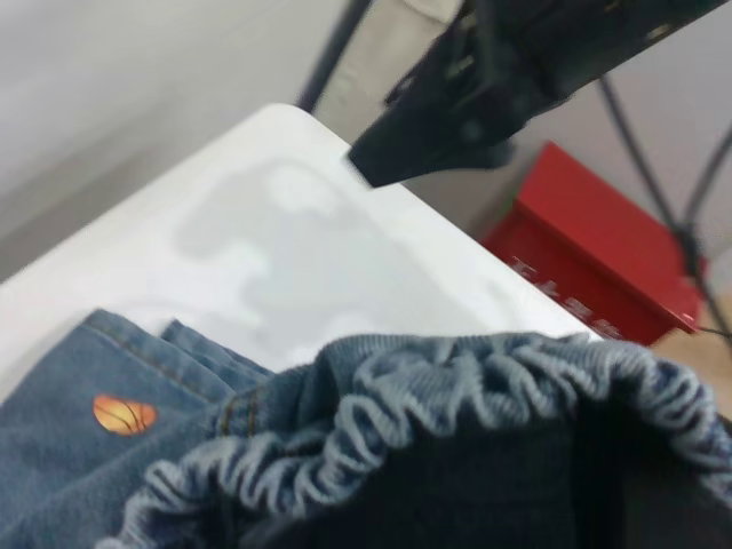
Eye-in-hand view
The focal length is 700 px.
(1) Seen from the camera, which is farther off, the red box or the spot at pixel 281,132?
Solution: red box
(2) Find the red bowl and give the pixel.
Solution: not in frame
